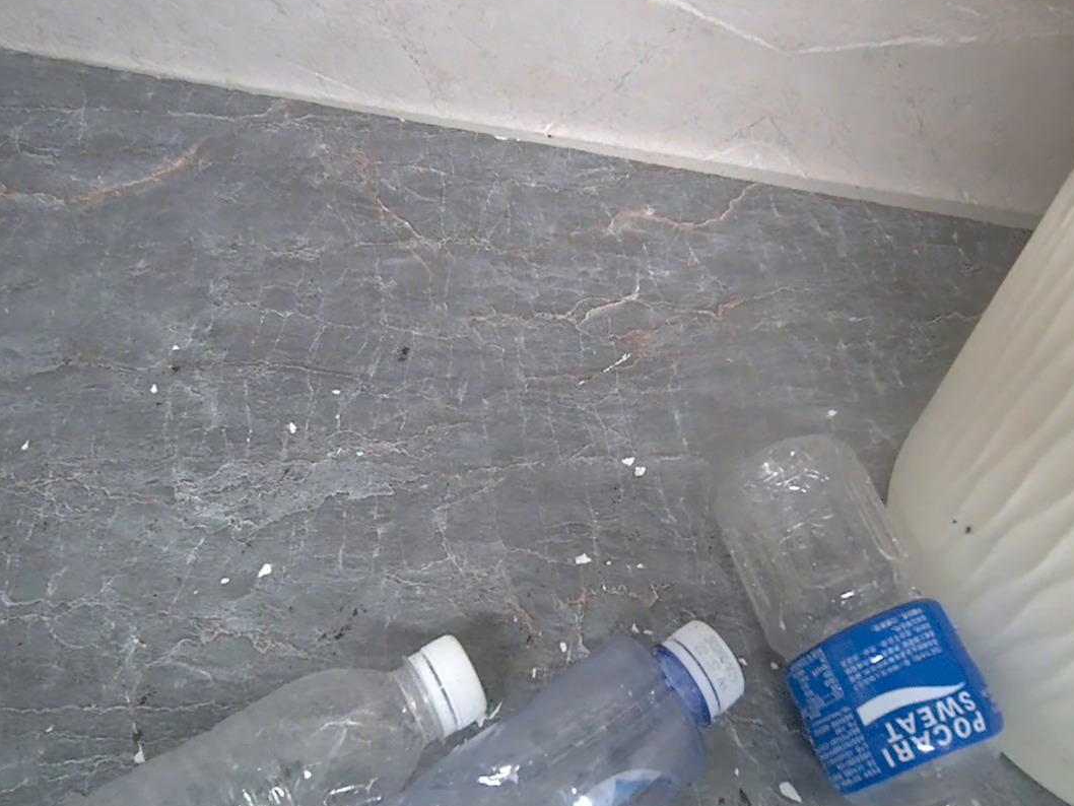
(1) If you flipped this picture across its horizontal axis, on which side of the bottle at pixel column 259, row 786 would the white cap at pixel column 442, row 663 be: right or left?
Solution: Right
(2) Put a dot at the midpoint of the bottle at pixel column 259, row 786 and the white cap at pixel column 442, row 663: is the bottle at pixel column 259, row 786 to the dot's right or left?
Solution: Left
